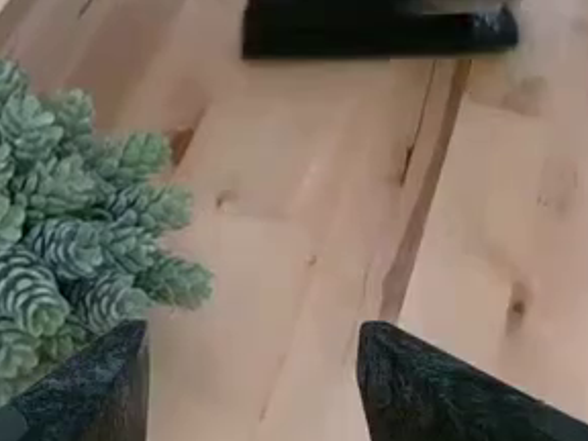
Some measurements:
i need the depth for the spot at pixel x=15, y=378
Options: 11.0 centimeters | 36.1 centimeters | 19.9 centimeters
19.9 centimeters

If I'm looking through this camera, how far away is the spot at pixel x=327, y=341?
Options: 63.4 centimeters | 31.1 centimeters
31.1 centimeters

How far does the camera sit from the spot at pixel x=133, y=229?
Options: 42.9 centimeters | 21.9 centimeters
21.9 centimeters

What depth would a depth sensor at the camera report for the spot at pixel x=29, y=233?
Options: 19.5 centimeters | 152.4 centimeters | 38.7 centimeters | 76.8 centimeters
19.5 centimeters

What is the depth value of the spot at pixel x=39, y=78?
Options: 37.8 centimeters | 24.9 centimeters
37.8 centimeters

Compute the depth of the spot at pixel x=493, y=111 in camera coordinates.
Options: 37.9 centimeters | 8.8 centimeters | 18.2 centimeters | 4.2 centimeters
37.9 centimeters

